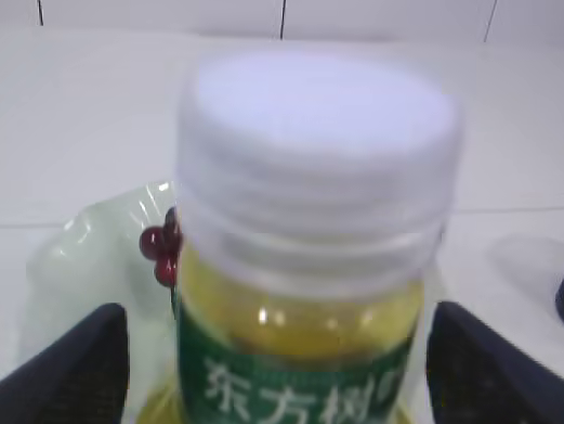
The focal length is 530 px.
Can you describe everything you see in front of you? A bottle with a white cap, yellowish contents and a green label with Chinese characters stands close to me, between my two dark gripper fingers. Behind it is a pale dish with some small, round, dark red fruit-like items. The surface is white with thin dark lines, and part of a dark object shows at the right edge.
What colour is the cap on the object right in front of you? The cap is white.
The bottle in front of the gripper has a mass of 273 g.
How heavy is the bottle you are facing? The bottle has a mass of 273 g.
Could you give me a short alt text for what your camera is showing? Close-up of a white-capped bottle with a green label between two dark gripper fingers, in front of a pale dish on a white surface.
How far into the scene is the plate at (86, 249), counting from the camera? Report lengths in inches. 11.8
Using depth, how far is the plate at (86, 249) from the spot at pixel (87, 303)? Report lengths in inches. 1.3
